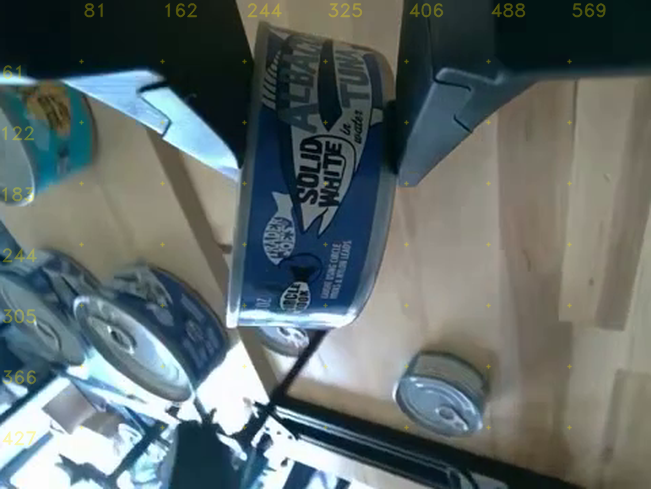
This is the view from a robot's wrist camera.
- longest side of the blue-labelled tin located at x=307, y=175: 6.9 cm
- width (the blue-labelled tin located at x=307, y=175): 3.3 cm
